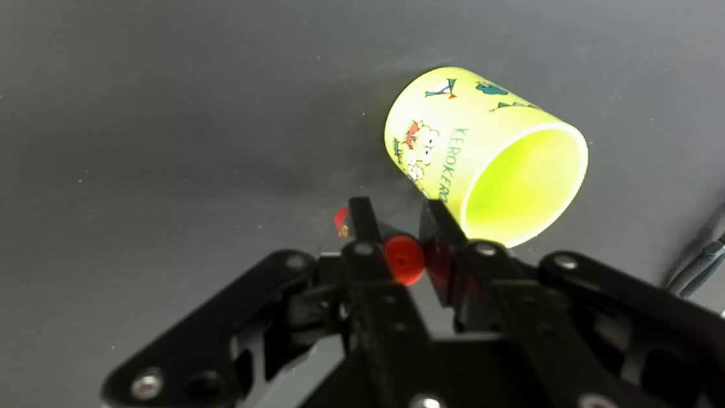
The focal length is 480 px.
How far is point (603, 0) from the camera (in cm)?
34.8
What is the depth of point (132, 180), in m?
0.294
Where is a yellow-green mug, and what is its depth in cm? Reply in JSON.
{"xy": [491, 156], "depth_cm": 25.0}
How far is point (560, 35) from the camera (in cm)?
35.0
